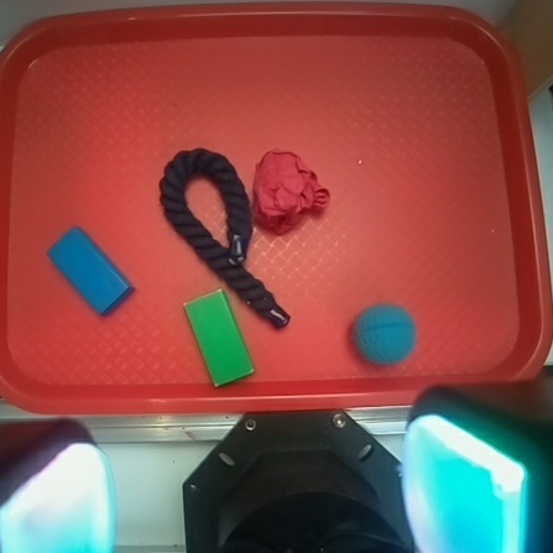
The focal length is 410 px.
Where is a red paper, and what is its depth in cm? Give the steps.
Pixel: (287, 191)
Opposite edges: (253, 213), (310, 170)
Apparent span = √((310 - 253)² + (213 - 170)²) = 71 px
Actual span ≈ 5.1 cm
Depth = focal length · actual span / apparent span = 410 · 5.1 / 71 = 29.5 cm
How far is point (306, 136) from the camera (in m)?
0.30
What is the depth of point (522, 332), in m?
0.29
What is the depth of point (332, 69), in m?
0.30
